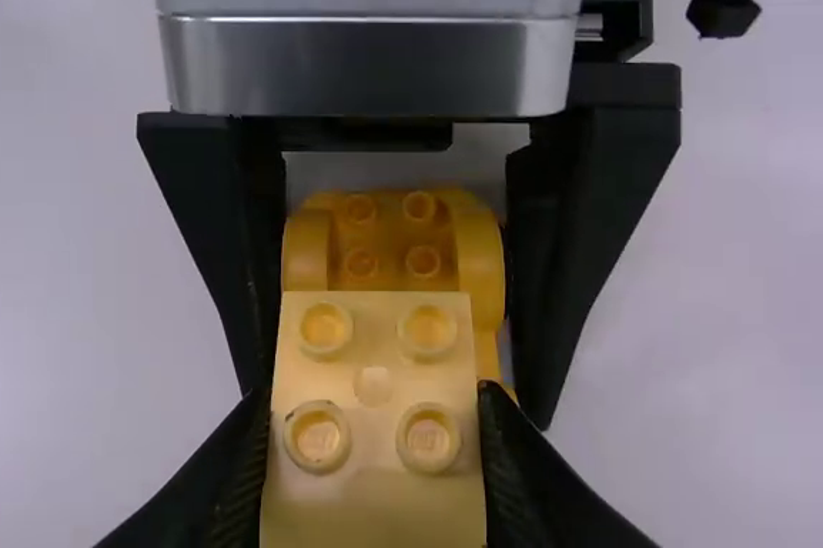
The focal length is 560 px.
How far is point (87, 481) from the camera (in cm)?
14.5
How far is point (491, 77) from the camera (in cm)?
8.2
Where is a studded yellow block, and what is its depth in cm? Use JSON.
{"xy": [374, 454], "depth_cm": 8.1}
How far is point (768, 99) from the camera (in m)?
0.194
